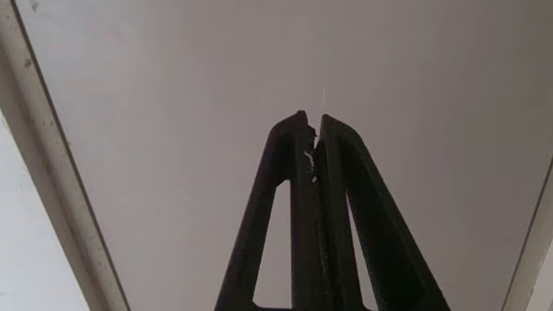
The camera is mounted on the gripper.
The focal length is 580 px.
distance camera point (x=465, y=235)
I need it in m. Point (x=465, y=235) sits about 0.717 m away.
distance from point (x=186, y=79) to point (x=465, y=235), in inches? About 15.4 in, straight-line.
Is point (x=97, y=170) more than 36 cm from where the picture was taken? Yes.
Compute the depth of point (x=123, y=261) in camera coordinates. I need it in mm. Looks like 745 mm.
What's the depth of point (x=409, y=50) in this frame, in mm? 557 mm or so.
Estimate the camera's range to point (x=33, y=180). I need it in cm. It's about 62.2 cm away.
